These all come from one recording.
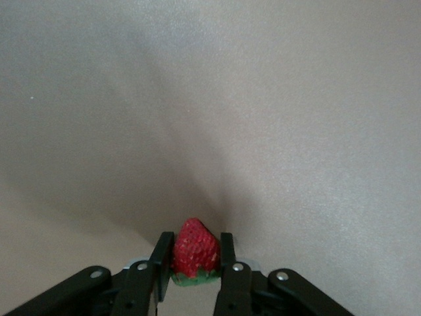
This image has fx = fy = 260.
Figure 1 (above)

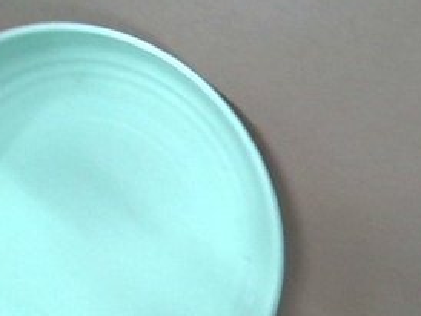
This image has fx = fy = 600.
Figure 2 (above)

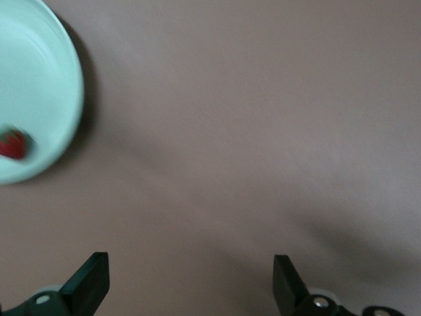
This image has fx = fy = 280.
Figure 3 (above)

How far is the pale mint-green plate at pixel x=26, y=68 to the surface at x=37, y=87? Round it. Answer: approx 2 cm
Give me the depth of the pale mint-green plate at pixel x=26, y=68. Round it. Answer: Approximately 29 cm.
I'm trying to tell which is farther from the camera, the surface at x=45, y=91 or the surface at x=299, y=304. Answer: The surface at x=45, y=91.
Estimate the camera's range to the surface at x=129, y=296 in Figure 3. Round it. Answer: Depth: 33 cm.
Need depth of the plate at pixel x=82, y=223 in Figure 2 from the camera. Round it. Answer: It's about 30 cm away.
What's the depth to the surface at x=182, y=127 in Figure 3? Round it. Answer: 30 cm, roughly.
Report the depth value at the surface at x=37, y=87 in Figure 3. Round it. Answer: Roughly 29 cm.
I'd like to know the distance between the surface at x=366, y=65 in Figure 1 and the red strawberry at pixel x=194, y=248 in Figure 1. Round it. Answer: Looks like 14 cm.
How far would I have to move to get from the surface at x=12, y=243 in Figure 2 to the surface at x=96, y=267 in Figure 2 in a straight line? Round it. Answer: About 5 cm.
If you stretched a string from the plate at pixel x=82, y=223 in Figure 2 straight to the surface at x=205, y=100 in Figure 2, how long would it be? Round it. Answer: Roughly 9 cm in a straight line.
